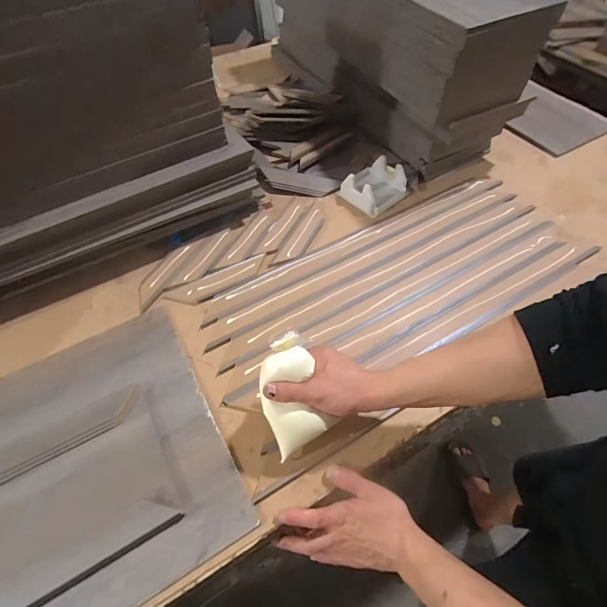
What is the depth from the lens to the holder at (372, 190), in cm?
77.7
